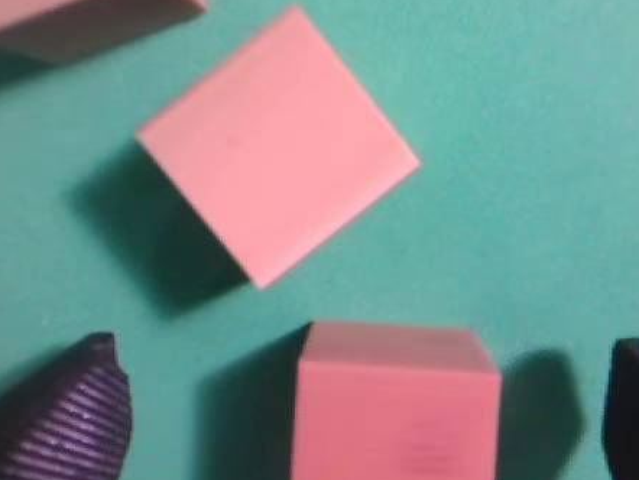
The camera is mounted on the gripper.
* **camera-to-turned cube seen at (276, 142) distance (metres):** 0.103
* **spatial distance the surface at (477, 13) to the surface at (214, 230) (metres):** 0.063
* **camera-to-surface at (636, 135) distance (metres):** 0.127
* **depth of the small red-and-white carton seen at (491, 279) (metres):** small red-and-white carton not visible
